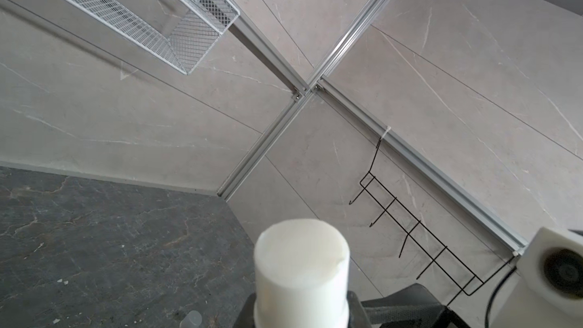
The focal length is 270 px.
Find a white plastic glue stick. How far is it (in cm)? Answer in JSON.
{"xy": [301, 248], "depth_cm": 6.3}
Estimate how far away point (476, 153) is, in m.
0.65
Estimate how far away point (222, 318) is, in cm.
50.9
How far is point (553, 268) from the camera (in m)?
0.14
